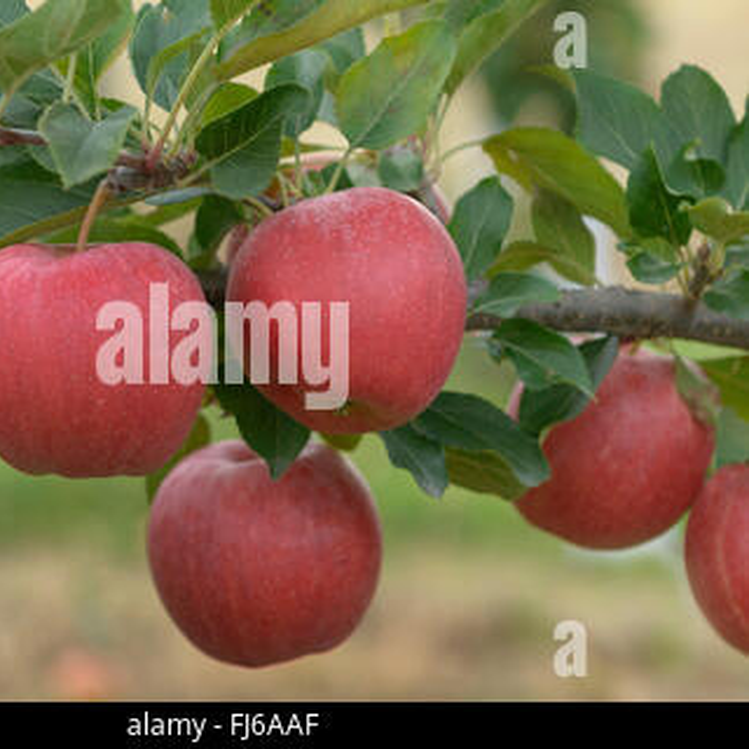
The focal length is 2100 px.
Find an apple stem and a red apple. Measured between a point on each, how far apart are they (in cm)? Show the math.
Apple stem: at (92, 214), depth ≈ 62.5 cm
Red apple: at (59, 359), depth ≈ 61.4 cm
Offset in the image plane ≈ 4.4 cm
Depth offset = 62.5 − 61.4 = 1.1 cm
Straight-line distance = √(offset in the image plane² + depth offset²) = √(4.4² + 1.1²) = 4.5 cm
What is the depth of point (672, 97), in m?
0.80
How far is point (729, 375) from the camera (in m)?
0.82
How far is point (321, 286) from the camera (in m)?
0.62
